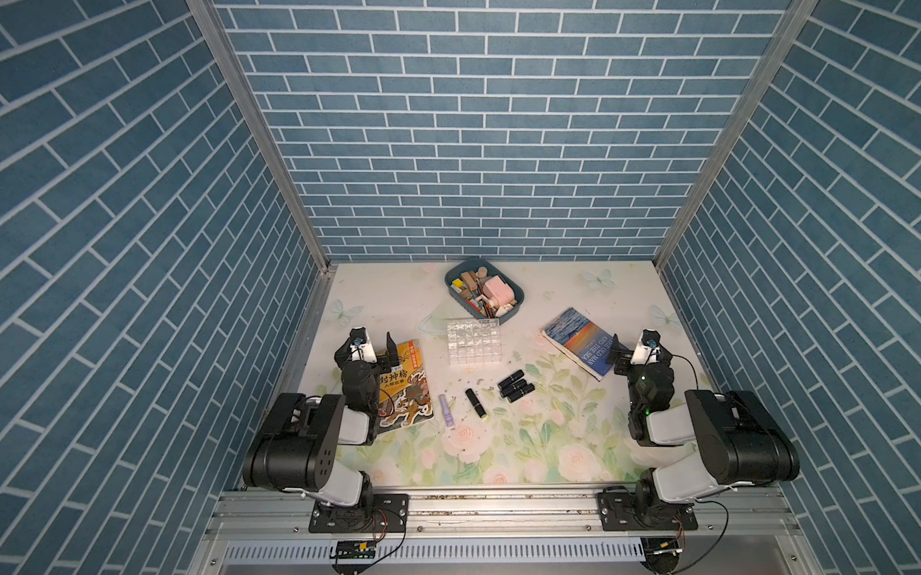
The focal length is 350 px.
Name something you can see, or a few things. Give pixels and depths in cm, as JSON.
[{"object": "black lipstick gold band", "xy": [480, 410], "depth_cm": 89.1}, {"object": "pink compact in bin", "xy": [495, 288], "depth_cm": 106.8}, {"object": "teal plastic storage bin", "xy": [479, 286], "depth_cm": 111.9}, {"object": "white vented cable duct", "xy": [282, 552], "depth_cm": 71.0}, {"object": "aluminium rail frame", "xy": [423, 515], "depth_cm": 76.3}]
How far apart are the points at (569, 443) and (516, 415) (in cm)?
14.2
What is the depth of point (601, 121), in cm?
89.5
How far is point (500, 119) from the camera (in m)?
0.89
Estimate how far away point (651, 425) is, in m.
0.68
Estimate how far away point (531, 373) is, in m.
0.97
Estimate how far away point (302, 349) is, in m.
1.05
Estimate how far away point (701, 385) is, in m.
0.95
